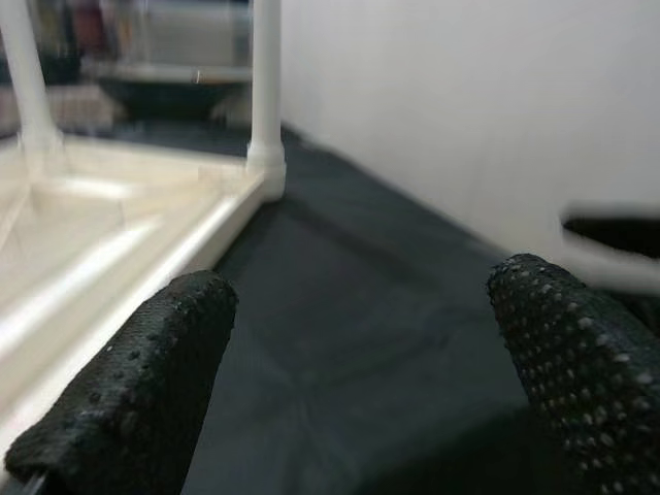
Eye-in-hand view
Measured from the camera, point [292, 217] is 55.0 centimetres away.
The difference in camera distance, point [217, 203] minus point [500, 309], is 41.9 centimetres.
Point [476, 212] is at a depth of 59.4 centimetres.
For point [459, 434] versus point [174, 466], the deeper object is point [459, 434].
Point [424, 454] sits 27.3 centimetres from the camera.
